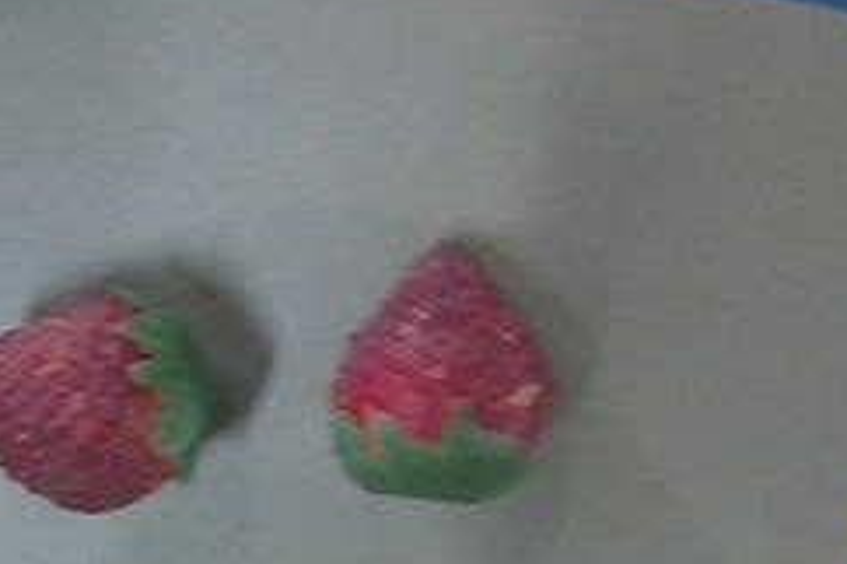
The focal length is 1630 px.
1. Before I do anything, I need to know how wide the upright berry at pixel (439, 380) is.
2.9 centimeters.
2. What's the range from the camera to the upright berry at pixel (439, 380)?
22.2 centimeters.
